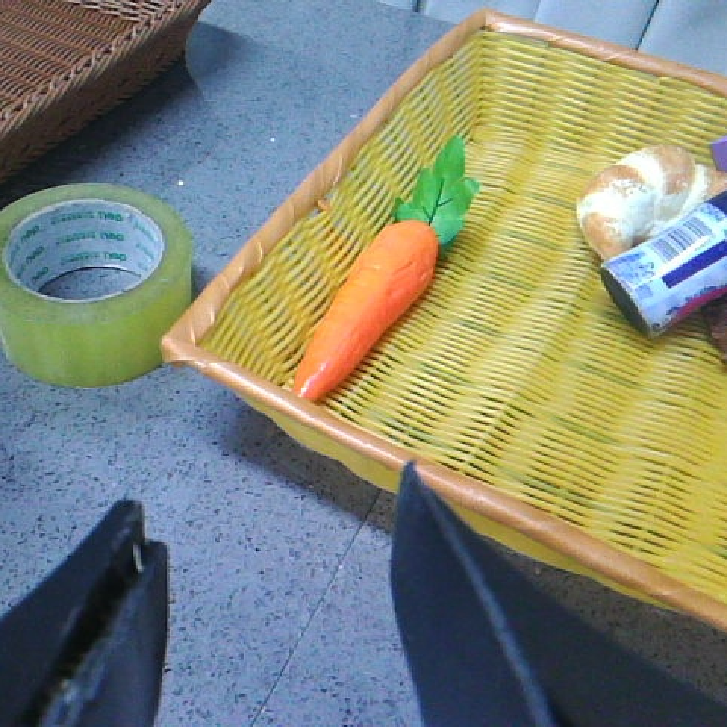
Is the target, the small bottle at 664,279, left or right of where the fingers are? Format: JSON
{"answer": "right"}
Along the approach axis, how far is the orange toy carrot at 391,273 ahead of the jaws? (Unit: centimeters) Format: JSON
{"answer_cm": 28.1}
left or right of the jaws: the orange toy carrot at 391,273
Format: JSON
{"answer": "right"}
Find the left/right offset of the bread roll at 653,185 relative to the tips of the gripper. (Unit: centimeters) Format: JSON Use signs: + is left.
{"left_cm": -22.1}
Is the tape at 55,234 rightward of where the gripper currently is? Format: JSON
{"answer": false}
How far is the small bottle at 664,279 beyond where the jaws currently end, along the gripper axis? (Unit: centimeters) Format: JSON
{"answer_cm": 27.6}
